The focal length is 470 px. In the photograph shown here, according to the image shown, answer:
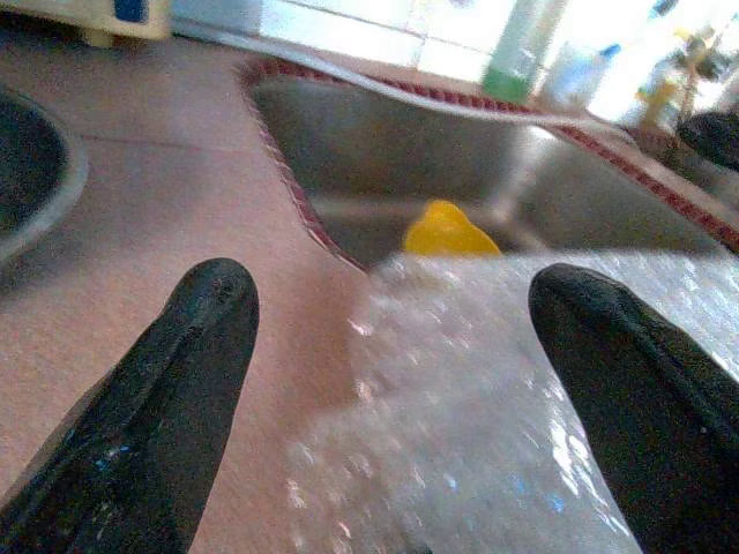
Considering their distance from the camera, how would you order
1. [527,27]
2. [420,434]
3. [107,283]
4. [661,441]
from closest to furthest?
[661,441] → [420,434] → [107,283] → [527,27]

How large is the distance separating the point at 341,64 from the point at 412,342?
16.45 inches

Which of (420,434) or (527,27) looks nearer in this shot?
(420,434)

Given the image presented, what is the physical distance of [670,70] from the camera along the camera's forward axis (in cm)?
62.5

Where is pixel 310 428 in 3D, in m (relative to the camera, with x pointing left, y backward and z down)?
(0.018, -0.137, 0.045)

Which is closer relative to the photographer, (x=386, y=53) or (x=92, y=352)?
(x=92, y=352)

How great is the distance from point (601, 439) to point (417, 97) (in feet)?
1.470

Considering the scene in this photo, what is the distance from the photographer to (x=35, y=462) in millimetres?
56

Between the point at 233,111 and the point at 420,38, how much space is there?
1.073 feet

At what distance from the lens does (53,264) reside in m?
0.157

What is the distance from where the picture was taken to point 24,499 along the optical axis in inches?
2.03

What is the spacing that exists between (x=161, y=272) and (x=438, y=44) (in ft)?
1.634

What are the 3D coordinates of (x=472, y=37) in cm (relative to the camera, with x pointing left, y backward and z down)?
(-12.4, -56.6, -29.4)

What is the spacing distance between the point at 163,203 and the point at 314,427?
0.125 meters

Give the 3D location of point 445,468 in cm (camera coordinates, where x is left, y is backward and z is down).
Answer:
(-1.7, -10.8, 4.4)

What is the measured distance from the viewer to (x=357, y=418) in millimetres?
132

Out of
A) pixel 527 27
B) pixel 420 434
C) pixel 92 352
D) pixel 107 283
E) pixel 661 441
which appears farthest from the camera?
pixel 527 27

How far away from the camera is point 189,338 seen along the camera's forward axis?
0.071 meters

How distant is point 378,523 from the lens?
0.109 meters

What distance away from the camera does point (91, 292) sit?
153mm

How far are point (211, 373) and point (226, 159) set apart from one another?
0.651 feet

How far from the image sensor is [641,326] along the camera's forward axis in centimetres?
7.5
